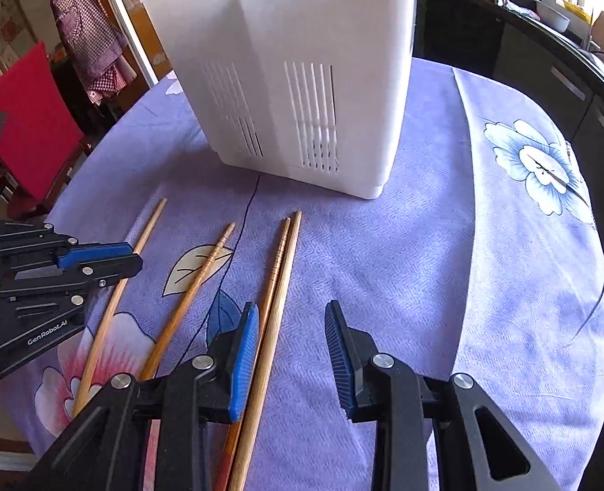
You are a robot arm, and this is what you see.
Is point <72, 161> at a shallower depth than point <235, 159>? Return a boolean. false
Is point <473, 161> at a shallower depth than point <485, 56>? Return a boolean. true
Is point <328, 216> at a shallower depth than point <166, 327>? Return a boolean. false
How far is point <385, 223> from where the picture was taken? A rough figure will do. Estimated at 17 cm.
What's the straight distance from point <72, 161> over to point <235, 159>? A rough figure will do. My estimate is 128 cm.
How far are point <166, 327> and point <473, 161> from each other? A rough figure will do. Just about 26 cm.
